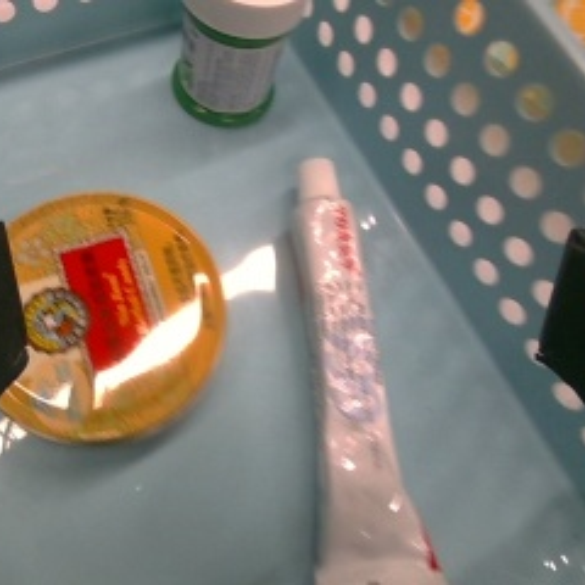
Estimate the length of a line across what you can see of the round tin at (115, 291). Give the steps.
Real size ≈ 6.8 cm
Edge pixels: (108, 439), (121, 193)
Size in pixels = √((121 − 108)² + (439 − 193)²) = 246 px
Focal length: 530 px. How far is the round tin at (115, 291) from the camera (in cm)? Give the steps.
Distance = focal length × real size / size in pixels = 530 × 6.8 / 246 = 14.7 cm
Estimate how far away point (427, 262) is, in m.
0.19
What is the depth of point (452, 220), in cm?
17.5
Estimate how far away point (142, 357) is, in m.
0.14
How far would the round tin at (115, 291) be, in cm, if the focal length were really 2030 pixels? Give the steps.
Distance = focal length × real size / size in pixels = 2030 × 6.8 / 246 = 56.1 cm
